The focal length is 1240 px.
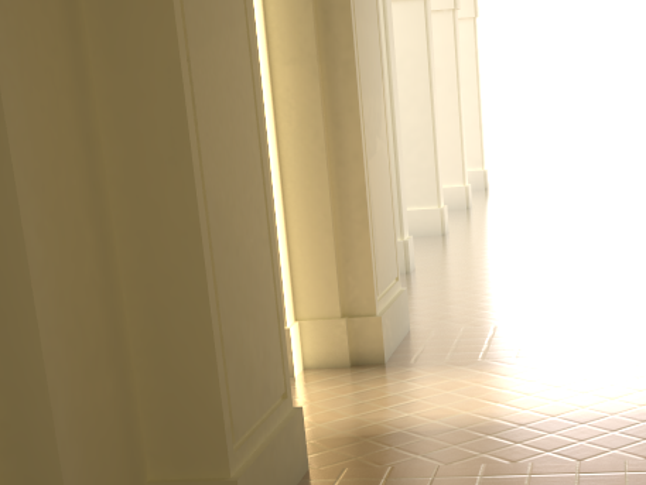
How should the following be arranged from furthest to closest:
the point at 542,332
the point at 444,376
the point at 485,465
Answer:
the point at 542,332 → the point at 444,376 → the point at 485,465

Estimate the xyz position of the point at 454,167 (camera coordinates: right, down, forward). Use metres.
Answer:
(2.46, -1.38, 23.47)

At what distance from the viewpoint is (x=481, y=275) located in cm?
1543

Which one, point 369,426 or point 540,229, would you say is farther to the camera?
point 540,229

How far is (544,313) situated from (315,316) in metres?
2.87

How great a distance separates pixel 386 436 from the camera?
8.57 meters

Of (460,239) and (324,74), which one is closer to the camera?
(324,74)

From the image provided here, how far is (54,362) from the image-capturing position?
18.6 feet

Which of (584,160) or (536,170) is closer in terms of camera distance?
(536,170)

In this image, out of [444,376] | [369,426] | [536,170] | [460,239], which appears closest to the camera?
[369,426]

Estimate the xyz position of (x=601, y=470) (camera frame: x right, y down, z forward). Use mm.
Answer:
(1700, 1378, 7370)

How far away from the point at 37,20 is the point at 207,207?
4.03 feet

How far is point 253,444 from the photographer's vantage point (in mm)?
6991

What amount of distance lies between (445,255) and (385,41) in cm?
324

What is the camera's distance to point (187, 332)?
6473mm

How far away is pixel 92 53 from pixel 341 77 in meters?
4.51

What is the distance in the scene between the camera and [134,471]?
21.2ft

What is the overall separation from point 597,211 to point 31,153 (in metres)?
16.8

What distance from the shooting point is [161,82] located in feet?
20.7

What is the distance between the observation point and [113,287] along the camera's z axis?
641 centimetres

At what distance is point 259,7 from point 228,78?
3.60 m

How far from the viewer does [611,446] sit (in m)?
7.84

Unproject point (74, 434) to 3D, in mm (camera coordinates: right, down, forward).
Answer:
(-1147, 890, 5794)
